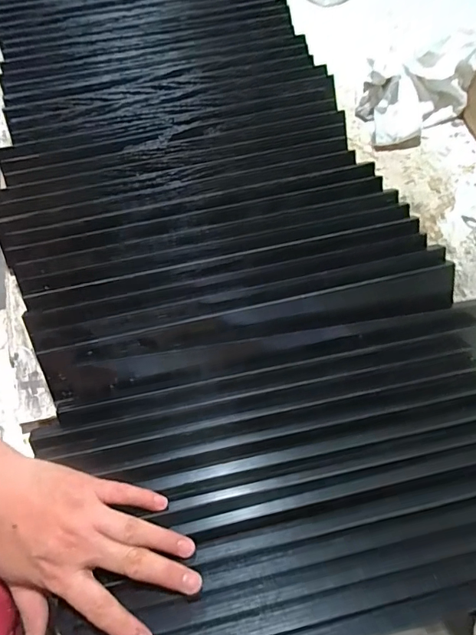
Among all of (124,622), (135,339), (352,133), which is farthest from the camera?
(352,133)

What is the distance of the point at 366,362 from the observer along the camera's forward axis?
0.39 m

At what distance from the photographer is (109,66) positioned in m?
0.57

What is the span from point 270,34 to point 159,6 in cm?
16.6

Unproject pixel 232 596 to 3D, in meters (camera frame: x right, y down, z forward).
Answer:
(-0.004, 0.195, 0.295)

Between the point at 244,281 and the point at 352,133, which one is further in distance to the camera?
the point at 352,133

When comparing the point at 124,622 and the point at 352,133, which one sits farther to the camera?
the point at 352,133

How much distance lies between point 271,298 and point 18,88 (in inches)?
17.11

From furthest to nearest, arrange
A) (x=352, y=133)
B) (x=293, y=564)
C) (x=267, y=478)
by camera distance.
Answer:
(x=352, y=133)
(x=267, y=478)
(x=293, y=564)

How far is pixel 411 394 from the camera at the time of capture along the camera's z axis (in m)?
0.37

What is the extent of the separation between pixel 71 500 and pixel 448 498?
0.919 ft

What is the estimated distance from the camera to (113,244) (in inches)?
16.85

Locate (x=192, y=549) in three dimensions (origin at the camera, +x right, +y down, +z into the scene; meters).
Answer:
(-0.033, 0.168, 0.306)

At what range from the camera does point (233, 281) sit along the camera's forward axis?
40.9 cm

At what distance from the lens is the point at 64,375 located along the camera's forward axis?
1.250ft

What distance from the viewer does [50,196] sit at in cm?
45.5

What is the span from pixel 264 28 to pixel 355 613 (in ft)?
2.21

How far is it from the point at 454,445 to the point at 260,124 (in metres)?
0.39

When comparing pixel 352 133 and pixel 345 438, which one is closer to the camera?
pixel 345 438

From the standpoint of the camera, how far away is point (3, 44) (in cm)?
60.9

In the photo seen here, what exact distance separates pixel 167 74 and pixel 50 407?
432mm

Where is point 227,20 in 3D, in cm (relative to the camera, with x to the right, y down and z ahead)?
(-1.5, -40.4, 62.3)

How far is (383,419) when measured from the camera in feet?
1.19
